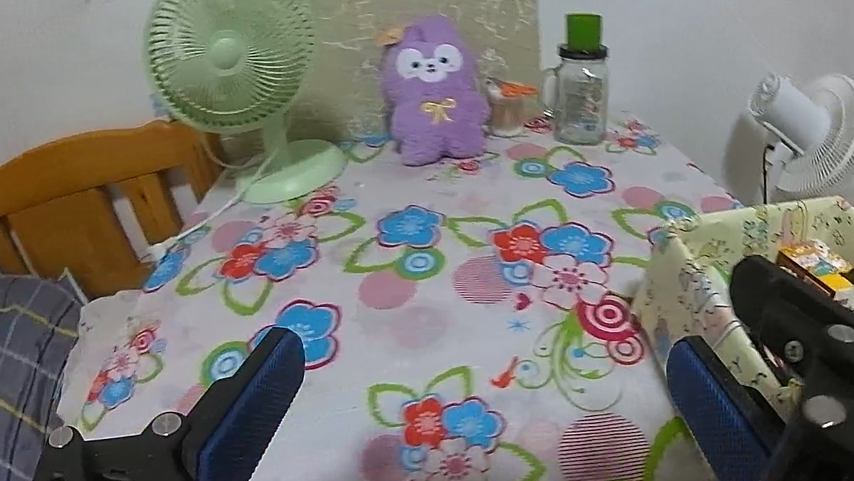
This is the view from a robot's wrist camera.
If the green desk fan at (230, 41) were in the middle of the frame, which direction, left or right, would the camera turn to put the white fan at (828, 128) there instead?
right

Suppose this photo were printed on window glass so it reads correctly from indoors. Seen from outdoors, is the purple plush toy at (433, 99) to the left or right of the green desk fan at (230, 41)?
left

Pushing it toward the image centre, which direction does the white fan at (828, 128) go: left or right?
left

